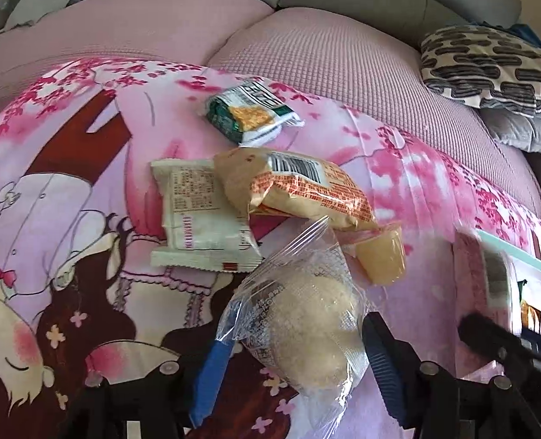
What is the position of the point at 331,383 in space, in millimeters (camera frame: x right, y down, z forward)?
(27, 76, 104)

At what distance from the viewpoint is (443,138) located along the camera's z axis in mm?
322

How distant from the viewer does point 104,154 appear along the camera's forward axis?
0.550 feet

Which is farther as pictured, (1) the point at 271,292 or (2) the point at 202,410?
(1) the point at 271,292

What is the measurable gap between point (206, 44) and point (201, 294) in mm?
408

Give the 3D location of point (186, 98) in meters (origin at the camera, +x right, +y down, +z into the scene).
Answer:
(-0.080, -0.114, 0.224)

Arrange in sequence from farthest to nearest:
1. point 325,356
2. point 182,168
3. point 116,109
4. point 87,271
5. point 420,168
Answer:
1. point 420,168
2. point 116,109
3. point 182,168
4. point 87,271
5. point 325,356

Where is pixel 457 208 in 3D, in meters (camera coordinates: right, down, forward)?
(0.200, -0.017, 0.236)

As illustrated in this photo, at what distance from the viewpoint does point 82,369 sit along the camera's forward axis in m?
0.105

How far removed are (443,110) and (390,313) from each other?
37.0 centimetres

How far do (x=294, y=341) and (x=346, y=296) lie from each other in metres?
0.032

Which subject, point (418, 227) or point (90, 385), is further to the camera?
point (418, 227)

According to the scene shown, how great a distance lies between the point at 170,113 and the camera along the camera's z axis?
0.208m

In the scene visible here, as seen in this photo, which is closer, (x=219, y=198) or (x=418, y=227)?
(x=219, y=198)

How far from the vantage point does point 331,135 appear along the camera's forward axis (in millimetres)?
240

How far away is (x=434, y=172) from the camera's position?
254 millimetres

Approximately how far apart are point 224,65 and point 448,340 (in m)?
0.403

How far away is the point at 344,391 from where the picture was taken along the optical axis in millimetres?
105

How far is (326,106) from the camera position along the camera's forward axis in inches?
10.55

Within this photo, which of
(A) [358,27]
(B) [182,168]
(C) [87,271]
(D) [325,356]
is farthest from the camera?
(A) [358,27]

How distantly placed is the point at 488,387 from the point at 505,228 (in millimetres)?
311

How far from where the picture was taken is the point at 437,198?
234 mm

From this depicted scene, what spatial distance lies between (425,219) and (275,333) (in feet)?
0.598
